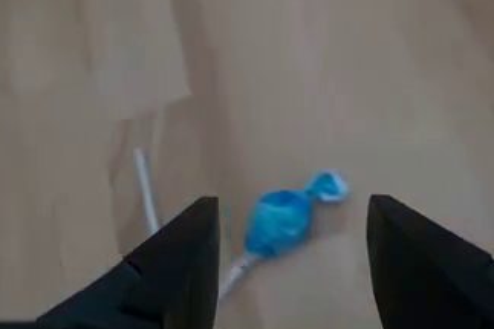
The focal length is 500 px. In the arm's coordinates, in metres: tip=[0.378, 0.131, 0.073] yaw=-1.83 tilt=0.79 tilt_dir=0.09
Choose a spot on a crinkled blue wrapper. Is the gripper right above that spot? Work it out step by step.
Crinkled blue wrapper: at (279, 222)
Going straight down, the gripper lands at: (337, 256)
Gap right in the image ~ -0.018 m
Gap up in the image ~ 0.011 m
Image right, in the arm's axes = (cos(yaw), sin(yaw)) = (cos(-1.83), sin(-1.83)) = (-0.256, -0.967)
Image up, in the arm's axes = (-sin(yaw), cos(yaw)) = (0.967, -0.256)
Move = gap right * image right + gap up * image up = -0.018 * (-0.256, -0.967) + 0.011 * (0.967, -0.256) = (0.015, 0.015) m
Goal = tip + move = (0.378, 0.131) + (0.015, 0.015) = (0.393, 0.146) m
Length of the move = sqrt(0.015**2 + 0.015**2) = 0.021 m
Lined up (within 0.02 m)? 0.021 >= 0.02, so no
